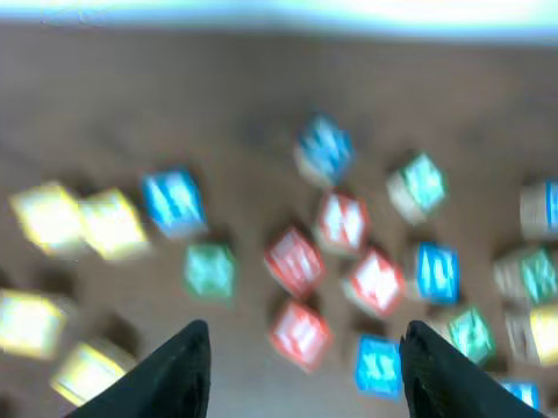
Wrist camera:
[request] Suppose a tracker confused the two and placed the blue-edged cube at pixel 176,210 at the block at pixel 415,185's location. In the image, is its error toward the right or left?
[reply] right
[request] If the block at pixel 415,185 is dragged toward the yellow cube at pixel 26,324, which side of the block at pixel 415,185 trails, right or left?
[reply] right
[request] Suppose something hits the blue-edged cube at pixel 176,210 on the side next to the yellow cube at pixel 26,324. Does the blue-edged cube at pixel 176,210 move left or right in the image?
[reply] right
